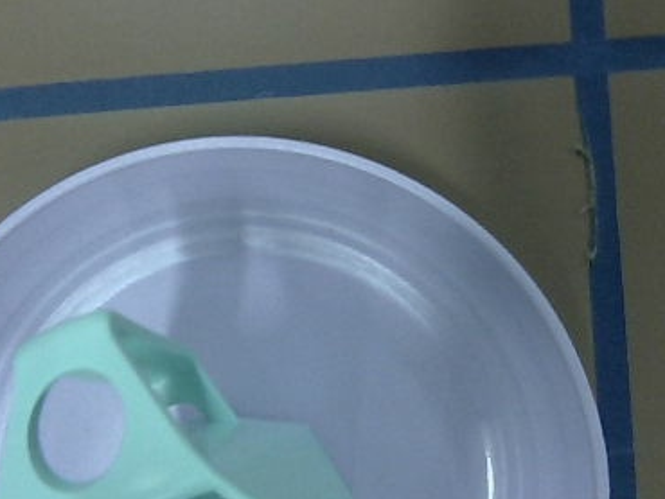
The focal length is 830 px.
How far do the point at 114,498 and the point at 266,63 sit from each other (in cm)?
14.3

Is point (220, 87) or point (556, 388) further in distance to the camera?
point (220, 87)

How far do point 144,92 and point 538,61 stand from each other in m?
0.117

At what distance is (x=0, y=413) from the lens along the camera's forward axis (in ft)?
0.785

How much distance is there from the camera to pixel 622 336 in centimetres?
25.0

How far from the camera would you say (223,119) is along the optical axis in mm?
253

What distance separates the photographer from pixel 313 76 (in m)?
0.253

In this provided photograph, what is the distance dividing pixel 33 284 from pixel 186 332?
46 mm

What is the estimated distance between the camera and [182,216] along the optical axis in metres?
0.240

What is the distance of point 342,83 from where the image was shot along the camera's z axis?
0.831 feet

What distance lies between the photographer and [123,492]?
0.159m

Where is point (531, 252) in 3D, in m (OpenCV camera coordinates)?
(0.059, 0.001, 0.251)

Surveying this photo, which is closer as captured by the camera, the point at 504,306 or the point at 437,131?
the point at 504,306

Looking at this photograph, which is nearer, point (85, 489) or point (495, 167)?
point (85, 489)

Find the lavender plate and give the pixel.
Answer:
(441, 316)

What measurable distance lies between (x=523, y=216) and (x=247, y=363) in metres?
0.093

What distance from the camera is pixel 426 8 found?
0.834ft

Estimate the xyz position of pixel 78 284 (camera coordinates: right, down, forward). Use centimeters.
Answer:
(-7.5, 1.0, 24.2)
